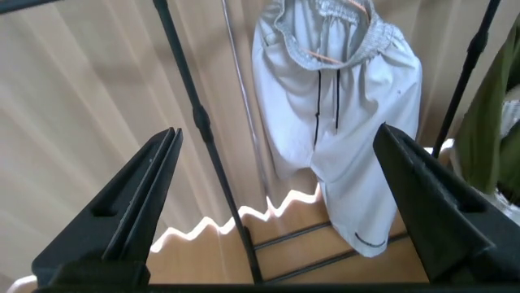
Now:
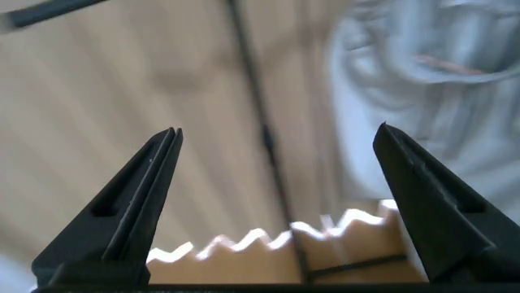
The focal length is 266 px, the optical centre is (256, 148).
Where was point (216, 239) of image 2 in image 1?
[168, 231]
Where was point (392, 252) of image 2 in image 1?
[320, 222]
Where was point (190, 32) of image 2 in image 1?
[129, 29]
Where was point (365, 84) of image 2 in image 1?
[277, 74]
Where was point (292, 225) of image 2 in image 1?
[238, 209]
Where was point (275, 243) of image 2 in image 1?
[225, 228]
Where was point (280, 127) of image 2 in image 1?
[218, 116]
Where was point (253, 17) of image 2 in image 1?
[186, 18]
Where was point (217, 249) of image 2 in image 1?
[171, 239]
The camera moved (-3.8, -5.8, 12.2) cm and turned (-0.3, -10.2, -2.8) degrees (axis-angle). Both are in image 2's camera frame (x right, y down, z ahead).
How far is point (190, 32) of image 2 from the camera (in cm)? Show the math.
Same point in image 1: (129, 29)
Lens distortion: small
With the camera's turn undone = (129, 29) rotated by (0.3, 10.2, 2.8) degrees = (188, 30)
Parallax in x = 188 - 190 = -2 px, too small to triangulate
Depth ≈ 65.7 cm
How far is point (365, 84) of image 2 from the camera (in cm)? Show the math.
Same point in image 1: (277, 74)
Lens distortion: small
With the camera's turn undone = (277, 74) rotated by (0.3, 10.2, 2.8) degrees = (330, 72)
Parallax in x = 330 - 365 = -35 px
Pixels from centre = 330 - 256 = 74 px
Depth = (focal length · move right - pixels from centre · move ahead) / parallax = (266 · (-3.8) - 74 · 12.2) / (-35) = (-1010.8 - 902.8) / (-35) = -1913.6 / (-35) = 54.7 cm
